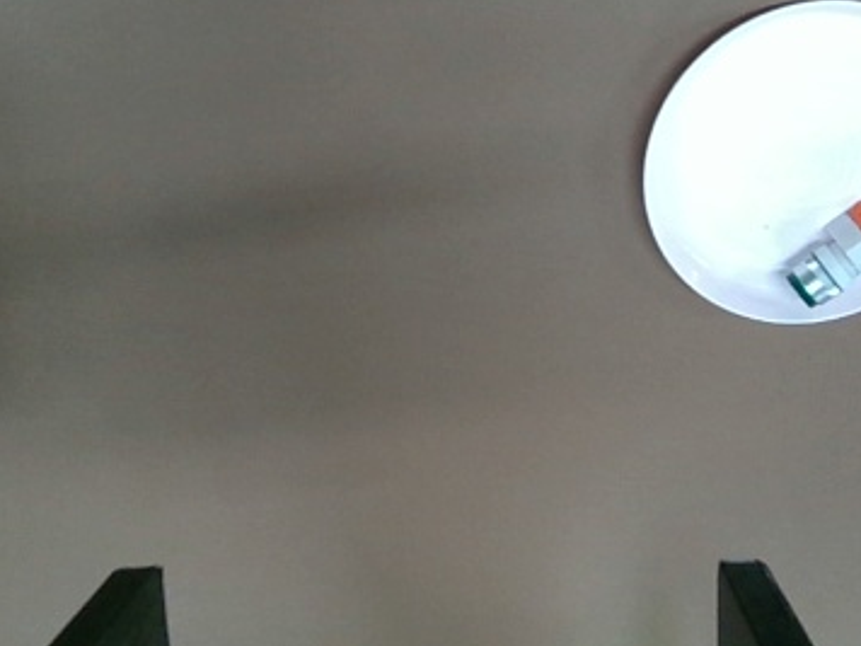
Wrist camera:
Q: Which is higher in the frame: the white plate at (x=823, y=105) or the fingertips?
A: the white plate at (x=823, y=105)
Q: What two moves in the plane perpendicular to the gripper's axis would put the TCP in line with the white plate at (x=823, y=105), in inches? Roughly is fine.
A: right: 7 in, up: 4 in
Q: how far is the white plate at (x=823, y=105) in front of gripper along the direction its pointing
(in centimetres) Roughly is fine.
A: 36 cm
